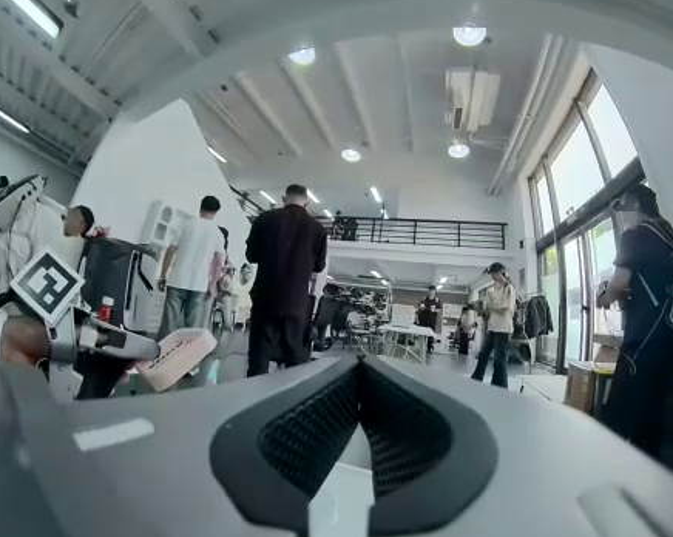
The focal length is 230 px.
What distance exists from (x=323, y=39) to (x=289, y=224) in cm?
123.3

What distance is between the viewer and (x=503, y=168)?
14.901 ft

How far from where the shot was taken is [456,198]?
5.73m

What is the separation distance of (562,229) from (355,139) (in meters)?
5.82

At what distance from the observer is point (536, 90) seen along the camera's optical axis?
97.30 inches

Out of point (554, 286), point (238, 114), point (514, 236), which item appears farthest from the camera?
point (238, 114)

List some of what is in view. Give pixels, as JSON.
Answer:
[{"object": "soap dish", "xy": [178, 357]}]

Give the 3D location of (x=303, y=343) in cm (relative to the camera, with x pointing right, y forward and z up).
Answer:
(-24.7, 170.0, -55.1)

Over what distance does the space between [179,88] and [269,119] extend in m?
4.82

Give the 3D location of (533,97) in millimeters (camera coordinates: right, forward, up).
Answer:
(3453, 2626, 2975)

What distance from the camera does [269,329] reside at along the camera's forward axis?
158.8cm

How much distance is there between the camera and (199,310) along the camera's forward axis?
85.44 inches

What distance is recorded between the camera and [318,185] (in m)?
7.05

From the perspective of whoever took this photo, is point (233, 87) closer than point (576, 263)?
No

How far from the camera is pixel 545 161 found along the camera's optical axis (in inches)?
140.76

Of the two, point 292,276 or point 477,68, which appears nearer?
point 292,276

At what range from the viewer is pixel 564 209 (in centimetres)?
311.7

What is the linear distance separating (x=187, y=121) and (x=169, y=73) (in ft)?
7.87
